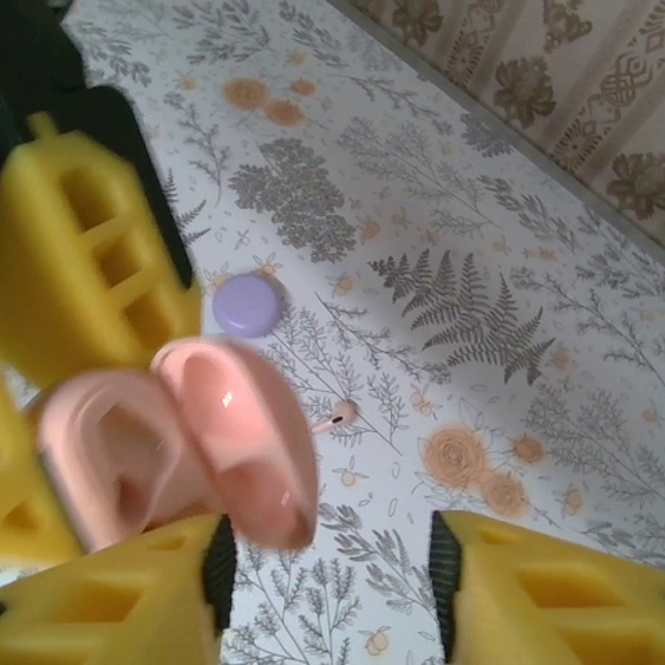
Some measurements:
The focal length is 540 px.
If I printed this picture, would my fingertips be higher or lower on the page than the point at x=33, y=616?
In the picture, the fingertips appear higher than the point at x=33, y=616.
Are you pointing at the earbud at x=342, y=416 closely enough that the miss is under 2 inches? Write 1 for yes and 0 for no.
0
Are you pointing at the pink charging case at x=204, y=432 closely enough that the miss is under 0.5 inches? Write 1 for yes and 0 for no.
0
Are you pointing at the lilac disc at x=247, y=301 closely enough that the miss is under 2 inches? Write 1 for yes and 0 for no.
0
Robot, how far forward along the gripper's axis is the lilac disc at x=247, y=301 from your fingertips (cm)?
Around 29.3 centimetres to go.
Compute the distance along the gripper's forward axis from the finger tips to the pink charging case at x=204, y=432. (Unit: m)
0.010 metres or so.
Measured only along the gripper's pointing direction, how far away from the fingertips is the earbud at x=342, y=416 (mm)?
243 millimetres in the pointing direction.
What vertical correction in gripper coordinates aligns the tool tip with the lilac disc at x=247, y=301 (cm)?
Shift 7.3 centimetres down.
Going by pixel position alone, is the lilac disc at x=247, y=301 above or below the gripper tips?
The lilac disc at x=247, y=301 appears above the gripper tips in the image.
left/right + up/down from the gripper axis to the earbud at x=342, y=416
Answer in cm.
You'd move 1.2 centimetres right and 13.8 centimetres down.
